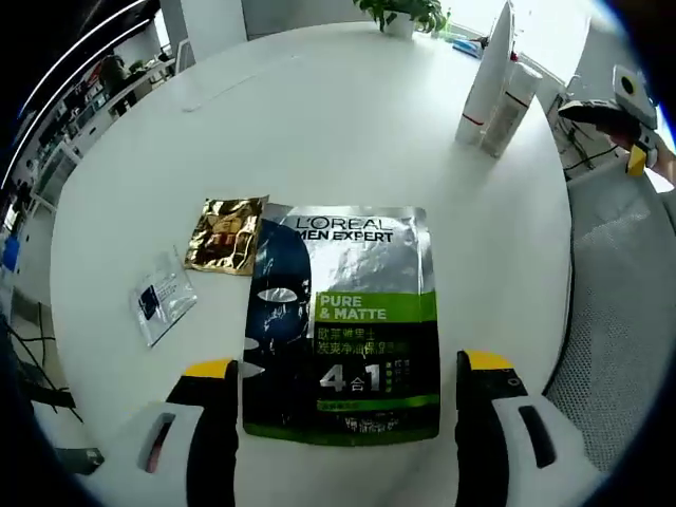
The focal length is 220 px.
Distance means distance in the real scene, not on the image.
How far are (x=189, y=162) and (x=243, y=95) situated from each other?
6.37 inches

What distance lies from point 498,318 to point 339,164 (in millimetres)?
178

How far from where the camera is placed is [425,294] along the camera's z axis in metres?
0.13

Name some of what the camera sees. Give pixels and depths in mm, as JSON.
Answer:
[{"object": "small gold foil packet", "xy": [225, 233], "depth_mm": 153}, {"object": "flat silver-and-green face-mask sachet", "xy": [343, 322], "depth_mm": 127}]

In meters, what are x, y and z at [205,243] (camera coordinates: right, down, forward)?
(-0.106, -0.008, 0.150)

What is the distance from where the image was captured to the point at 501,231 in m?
0.16

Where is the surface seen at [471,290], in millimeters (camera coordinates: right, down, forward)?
(90, 26, 137)

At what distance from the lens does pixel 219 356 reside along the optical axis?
11.7 cm

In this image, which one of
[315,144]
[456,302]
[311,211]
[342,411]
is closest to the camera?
[342,411]

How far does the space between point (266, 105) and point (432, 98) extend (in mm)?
240

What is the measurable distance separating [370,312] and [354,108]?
0.23m

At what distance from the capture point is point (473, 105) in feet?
0.54

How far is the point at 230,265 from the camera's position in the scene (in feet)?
0.47

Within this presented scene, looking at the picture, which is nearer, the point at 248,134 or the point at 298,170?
the point at 298,170

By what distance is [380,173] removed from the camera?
0.18 metres

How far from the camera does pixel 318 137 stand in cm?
20.2

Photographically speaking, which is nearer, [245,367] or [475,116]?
[245,367]

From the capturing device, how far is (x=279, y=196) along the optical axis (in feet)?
0.55
